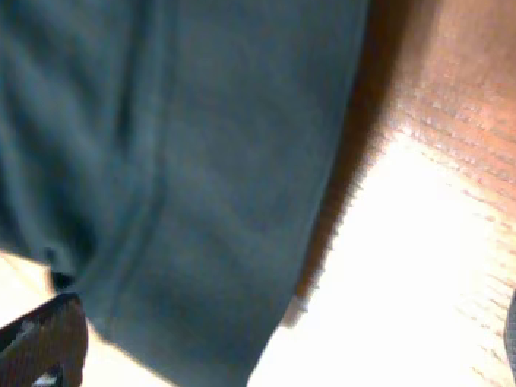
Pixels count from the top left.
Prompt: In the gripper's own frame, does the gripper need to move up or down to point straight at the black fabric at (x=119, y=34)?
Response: up

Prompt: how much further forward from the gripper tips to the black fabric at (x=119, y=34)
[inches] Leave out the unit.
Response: 4.9

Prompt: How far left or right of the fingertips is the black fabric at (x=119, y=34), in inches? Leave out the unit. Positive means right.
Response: -2.8

